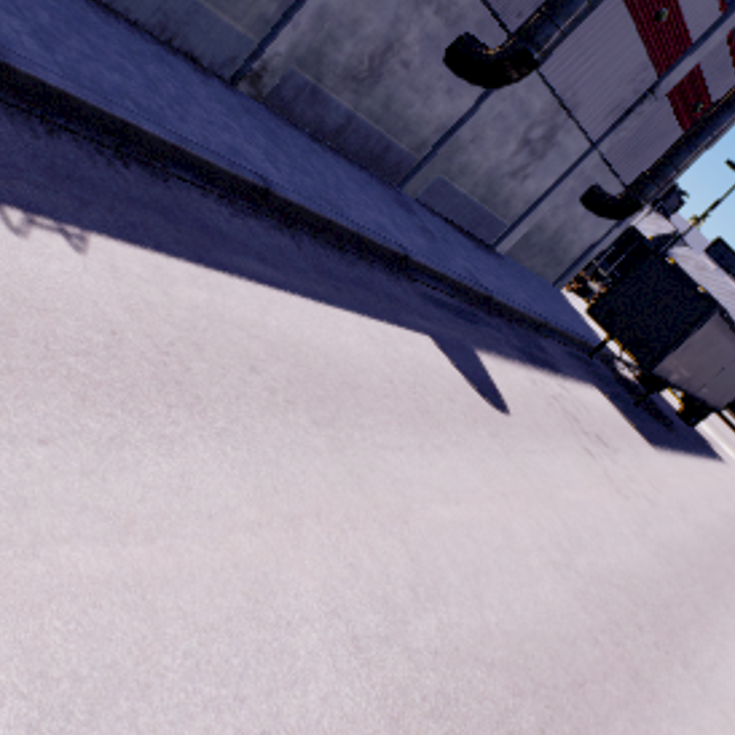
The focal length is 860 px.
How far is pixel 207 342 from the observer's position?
7781mm

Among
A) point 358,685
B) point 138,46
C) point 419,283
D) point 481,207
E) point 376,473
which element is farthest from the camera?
point 481,207

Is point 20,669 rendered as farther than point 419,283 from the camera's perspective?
No

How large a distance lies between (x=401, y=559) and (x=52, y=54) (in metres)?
6.97

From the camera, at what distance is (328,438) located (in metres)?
8.23

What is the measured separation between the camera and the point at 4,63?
27.4 feet

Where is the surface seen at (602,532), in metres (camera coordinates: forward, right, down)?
(13.32, 3.46, 2.41)

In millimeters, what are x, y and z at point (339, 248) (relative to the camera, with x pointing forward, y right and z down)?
(14445, -512, -2061)

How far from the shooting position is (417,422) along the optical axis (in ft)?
34.8

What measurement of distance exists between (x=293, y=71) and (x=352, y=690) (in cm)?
1499

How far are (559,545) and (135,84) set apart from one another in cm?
831

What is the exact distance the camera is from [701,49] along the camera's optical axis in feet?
94.4

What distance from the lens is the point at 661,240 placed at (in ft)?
255

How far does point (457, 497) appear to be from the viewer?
9706 mm

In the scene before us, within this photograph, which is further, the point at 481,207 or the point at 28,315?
the point at 481,207

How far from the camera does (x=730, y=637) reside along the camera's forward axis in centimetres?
1445

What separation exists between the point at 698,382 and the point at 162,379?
28181 mm

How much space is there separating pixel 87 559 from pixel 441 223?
2151cm

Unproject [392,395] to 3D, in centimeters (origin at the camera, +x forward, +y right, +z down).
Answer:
(1067, 28, 31)

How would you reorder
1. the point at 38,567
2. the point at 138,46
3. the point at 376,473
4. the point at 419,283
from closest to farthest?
the point at 38,567
the point at 376,473
the point at 138,46
the point at 419,283

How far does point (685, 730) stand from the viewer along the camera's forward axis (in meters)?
9.66

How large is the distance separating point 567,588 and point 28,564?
7.27m

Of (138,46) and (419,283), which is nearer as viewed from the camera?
(138,46)
